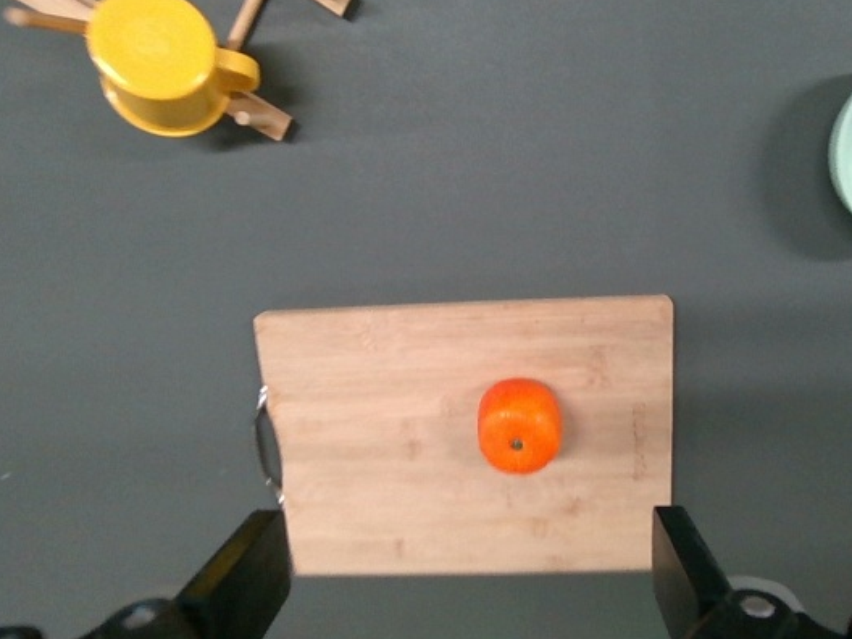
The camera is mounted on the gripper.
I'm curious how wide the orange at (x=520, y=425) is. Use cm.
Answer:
6.1 cm
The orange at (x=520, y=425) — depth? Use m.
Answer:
0.446 m
